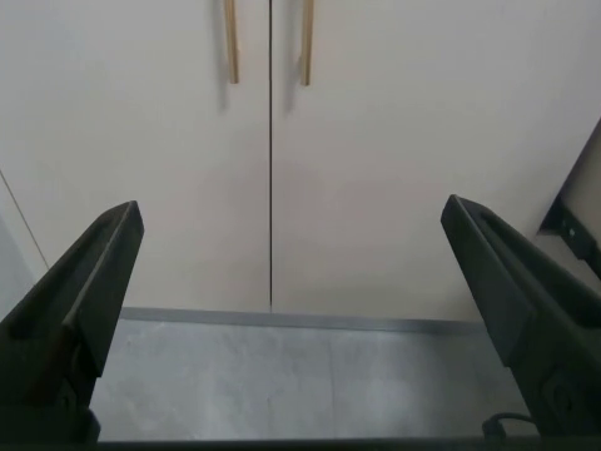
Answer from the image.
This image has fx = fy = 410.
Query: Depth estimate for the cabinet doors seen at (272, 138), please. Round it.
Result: about 51 centimeters
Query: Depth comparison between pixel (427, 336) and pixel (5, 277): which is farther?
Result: pixel (427, 336)
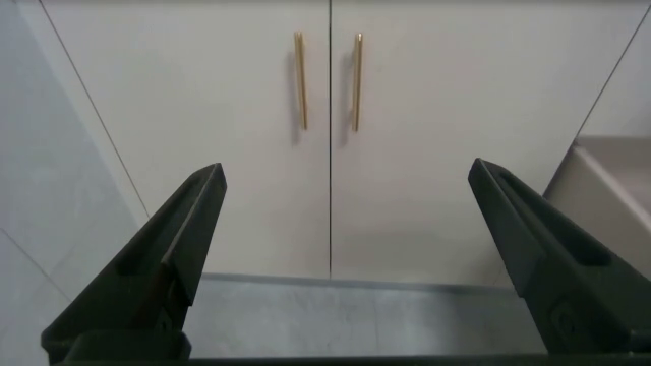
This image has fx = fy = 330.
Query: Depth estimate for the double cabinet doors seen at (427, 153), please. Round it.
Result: about 55 centimeters
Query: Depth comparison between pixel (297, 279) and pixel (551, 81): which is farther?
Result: pixel (297, 279)
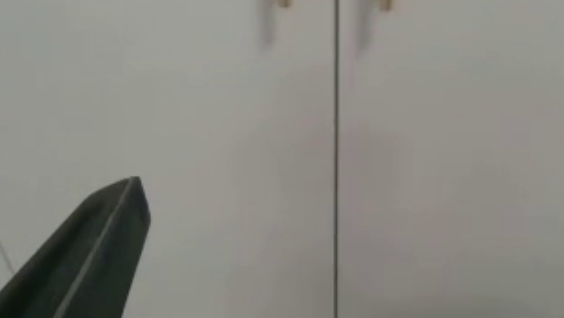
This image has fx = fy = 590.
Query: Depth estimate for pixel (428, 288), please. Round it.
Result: about 64 centimeters
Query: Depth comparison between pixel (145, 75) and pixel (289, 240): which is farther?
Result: pixel (289, 240)
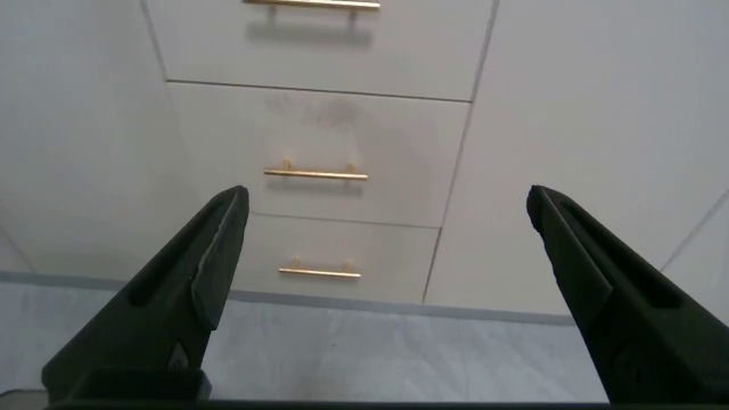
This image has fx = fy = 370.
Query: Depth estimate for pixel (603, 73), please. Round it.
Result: about 44 centimeters
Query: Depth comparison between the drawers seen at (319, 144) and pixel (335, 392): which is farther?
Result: pixel (335, 392)
